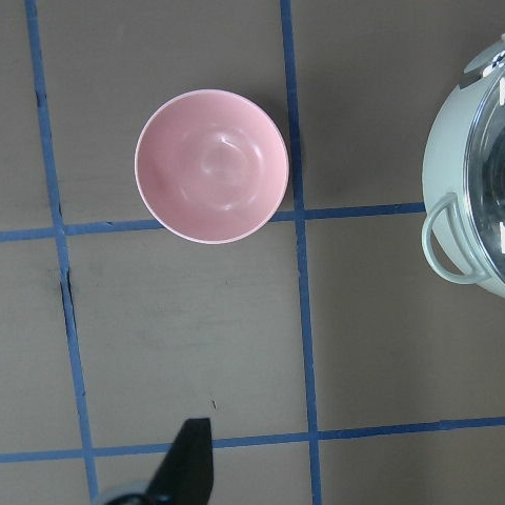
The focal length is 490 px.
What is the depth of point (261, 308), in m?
0.502
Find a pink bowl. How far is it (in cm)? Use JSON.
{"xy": [209, 157], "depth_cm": 46.9}
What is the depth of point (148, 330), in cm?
50.1
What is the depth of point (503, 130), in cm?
44.5
